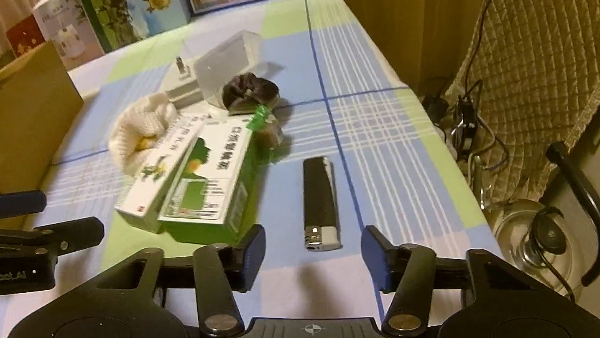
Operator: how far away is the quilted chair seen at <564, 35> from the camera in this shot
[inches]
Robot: 16.4 in
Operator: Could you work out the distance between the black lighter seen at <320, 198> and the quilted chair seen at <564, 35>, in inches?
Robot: 22.6 in
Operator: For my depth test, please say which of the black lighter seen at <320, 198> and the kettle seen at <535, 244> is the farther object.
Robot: The kettle
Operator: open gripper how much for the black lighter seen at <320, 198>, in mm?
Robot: 25 mm
